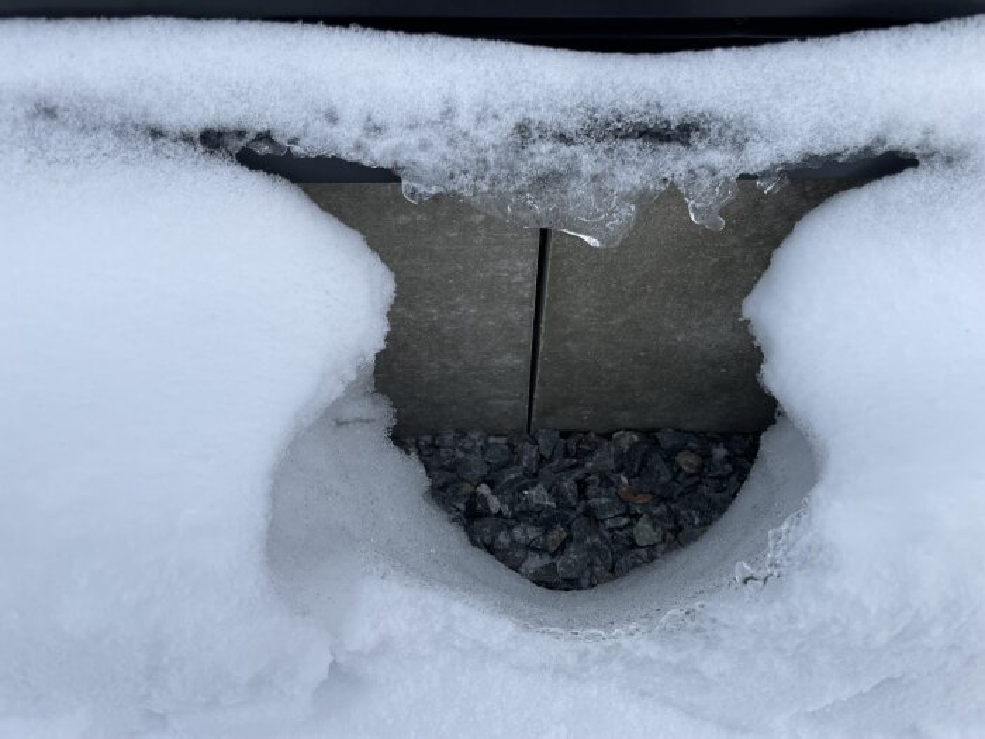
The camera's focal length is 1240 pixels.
What depth would a depth sensor at the camera report for the gray concrete slab near (x=663, y=318)?
(a) 0.909 metres (b) 0.486 metres
-> a
